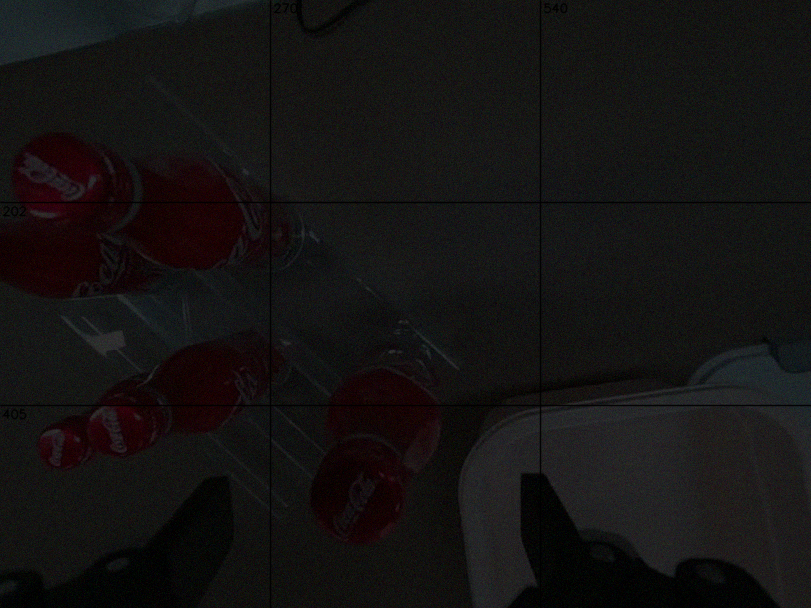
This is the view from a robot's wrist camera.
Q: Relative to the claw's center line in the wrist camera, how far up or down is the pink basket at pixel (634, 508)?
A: down 6.8 inches
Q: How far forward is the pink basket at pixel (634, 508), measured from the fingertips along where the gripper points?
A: 11.5 inches
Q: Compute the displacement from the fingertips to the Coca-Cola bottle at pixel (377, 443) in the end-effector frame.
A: left 0.0 inches, then up 0.4 inches, then forward 0.0 inches
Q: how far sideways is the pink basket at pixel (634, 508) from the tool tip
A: right 8.8 inches
